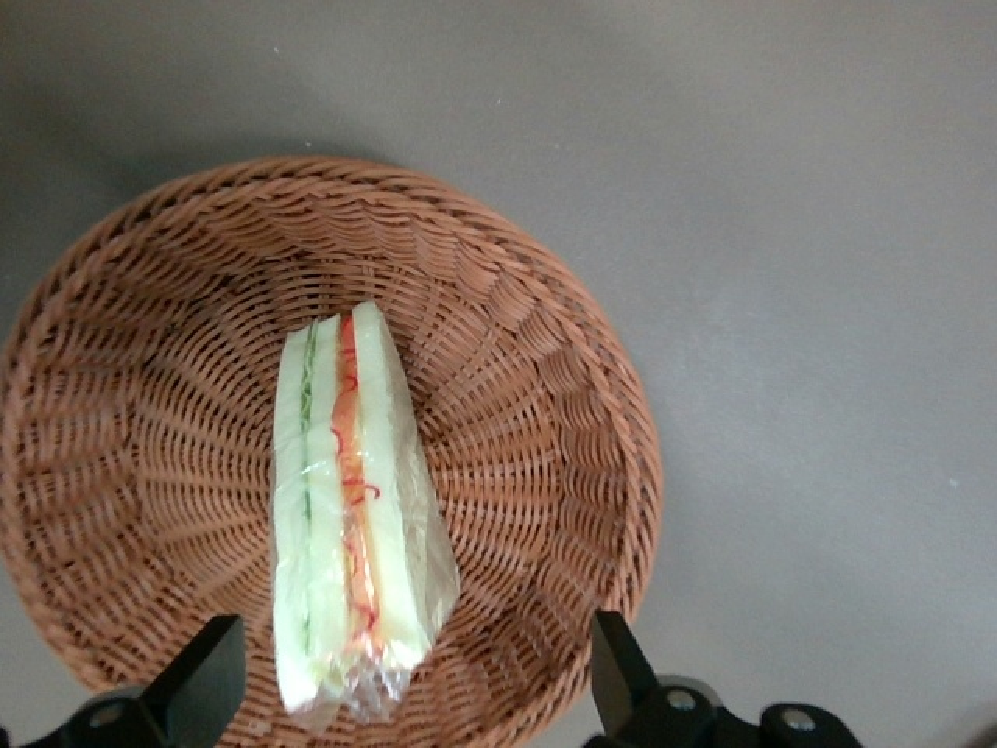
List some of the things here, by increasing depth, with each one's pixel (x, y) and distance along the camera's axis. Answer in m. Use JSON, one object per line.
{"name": "wrapped sandwich", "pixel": [366, 571], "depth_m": 0.204}
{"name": "brown wicker basket", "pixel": [137, 377], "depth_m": 0.287}

